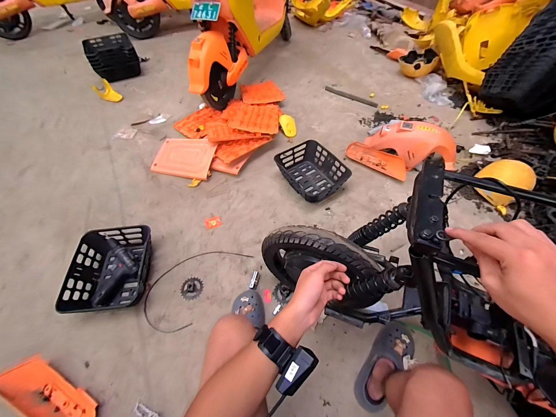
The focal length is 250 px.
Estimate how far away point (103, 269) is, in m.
0.90
